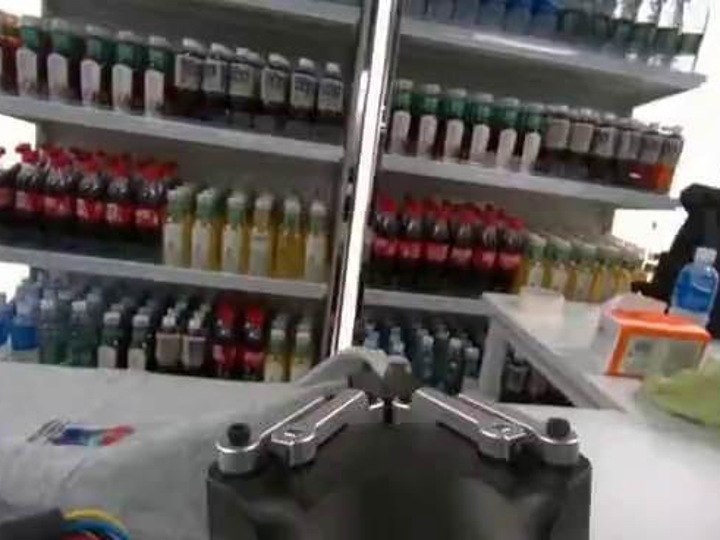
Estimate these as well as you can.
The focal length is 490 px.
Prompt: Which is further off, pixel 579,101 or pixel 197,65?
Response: Pixel 579,101

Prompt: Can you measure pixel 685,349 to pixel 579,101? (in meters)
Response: 1.13 m

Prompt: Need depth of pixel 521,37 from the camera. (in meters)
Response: 1.28 m

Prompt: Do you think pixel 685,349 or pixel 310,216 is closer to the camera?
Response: Pixel 685,349

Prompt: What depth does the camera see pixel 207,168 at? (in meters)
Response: 1.52 m

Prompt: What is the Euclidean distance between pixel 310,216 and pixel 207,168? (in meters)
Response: 0.45 m

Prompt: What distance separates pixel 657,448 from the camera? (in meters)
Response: 0.53 m

